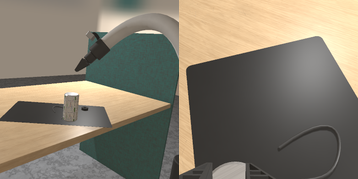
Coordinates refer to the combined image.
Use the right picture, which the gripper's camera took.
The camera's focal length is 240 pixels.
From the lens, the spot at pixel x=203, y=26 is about 55.6cm away.
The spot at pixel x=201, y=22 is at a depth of 56.4cm.
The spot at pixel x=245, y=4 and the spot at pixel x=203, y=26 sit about 12.3cm from each other.
